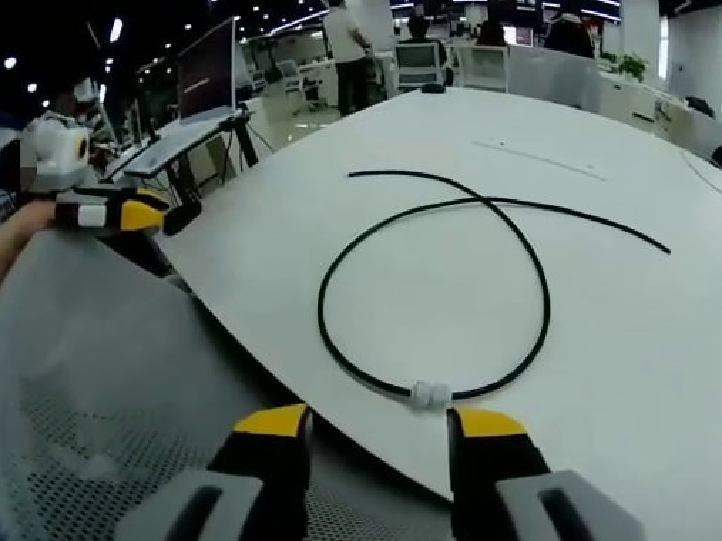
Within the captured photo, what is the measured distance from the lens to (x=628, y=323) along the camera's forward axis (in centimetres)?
21.6

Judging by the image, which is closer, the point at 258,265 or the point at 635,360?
the point at 635,360

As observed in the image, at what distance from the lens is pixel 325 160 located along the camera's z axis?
61.7cm

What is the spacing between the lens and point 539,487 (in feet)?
0.157

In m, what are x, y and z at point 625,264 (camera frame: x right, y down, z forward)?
(0.327, -0.011, 0.267)

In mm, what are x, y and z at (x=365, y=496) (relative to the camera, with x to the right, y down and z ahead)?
(-1, 164, 174)

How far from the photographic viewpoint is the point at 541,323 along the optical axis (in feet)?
0.810

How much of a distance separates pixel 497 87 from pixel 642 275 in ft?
7.703

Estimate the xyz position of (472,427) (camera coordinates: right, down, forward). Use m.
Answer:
(0.036, 0.052, 0.085)

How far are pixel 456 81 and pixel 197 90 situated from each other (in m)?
2.528

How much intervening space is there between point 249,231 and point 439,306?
33.0cm

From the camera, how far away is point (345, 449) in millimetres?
210

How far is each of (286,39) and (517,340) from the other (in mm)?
6232

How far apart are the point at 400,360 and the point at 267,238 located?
0.937ft

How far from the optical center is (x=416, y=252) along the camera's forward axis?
1.156 feet

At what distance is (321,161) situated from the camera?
61.6 centimetres

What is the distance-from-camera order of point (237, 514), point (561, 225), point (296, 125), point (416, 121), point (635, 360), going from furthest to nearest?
point (296, 125) → point (416, 121) → point (561, 225) → point (635, 360) → point (237, 514)

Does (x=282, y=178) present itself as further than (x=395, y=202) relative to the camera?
Yes

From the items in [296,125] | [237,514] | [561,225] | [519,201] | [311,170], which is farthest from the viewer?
[296,125]

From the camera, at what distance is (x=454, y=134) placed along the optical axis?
0.611 m

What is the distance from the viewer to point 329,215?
17.62 inches

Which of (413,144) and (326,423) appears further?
(413,144)

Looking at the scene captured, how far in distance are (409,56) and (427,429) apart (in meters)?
3.028
